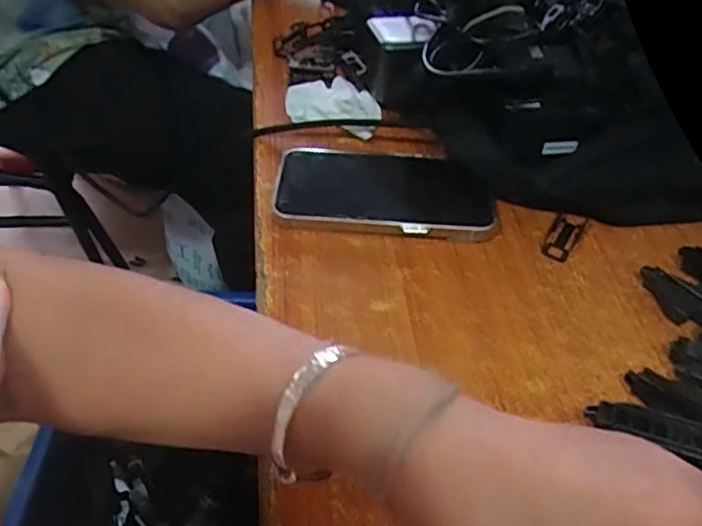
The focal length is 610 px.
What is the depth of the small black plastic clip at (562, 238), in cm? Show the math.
Edge pixels: (575, 215), (552, 259)
True size across the view ≈ 3.3 cm
Apparent size = √((575 − 552)² + (259 − 215)²) = 50 px
Depth = focal length × true size / apparent size = 610 × 3.3 / 50 = 40.3 cm
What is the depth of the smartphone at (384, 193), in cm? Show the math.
Edge pixels: (274, 185), (494, 203)
True size across the view ≈ 15.1 cm
Apparent size = √((494 − 274)² + (203 − 185)²) = 221 px
Depth = focal length × true size / apparent size = 610 × 15.1 / 221 = 41.7 cm
